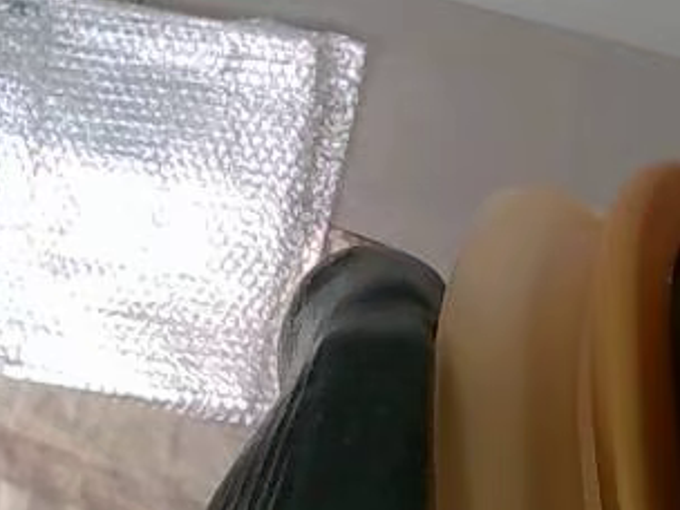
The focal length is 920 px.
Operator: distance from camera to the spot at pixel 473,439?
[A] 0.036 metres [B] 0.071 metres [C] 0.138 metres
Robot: B
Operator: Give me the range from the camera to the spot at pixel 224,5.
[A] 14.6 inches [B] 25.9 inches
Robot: B
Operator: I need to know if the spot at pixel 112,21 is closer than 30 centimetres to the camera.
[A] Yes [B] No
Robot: B
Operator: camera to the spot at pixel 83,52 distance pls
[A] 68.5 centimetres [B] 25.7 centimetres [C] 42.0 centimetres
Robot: A
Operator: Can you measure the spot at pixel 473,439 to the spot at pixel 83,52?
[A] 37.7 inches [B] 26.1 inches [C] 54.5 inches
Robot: B
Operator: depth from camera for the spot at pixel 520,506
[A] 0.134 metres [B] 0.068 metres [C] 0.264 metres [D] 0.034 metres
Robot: B
